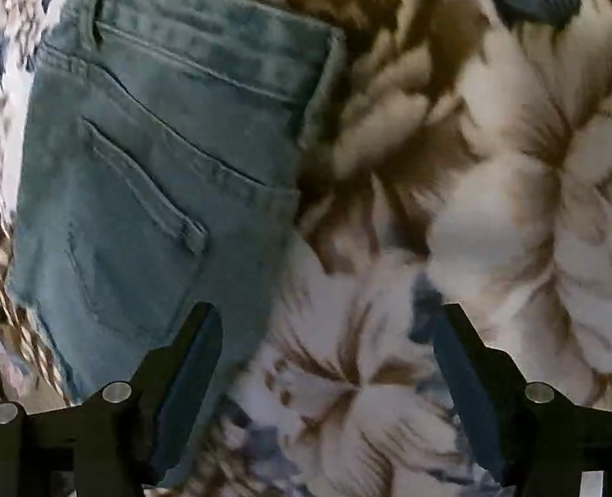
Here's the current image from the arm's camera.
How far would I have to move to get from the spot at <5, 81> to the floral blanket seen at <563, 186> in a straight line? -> 51.6 centimeters
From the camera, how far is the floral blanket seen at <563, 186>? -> 16.1 centimeters
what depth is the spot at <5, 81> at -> 34.3 centimeters
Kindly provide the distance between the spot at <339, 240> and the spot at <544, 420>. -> 15.9 centimeters
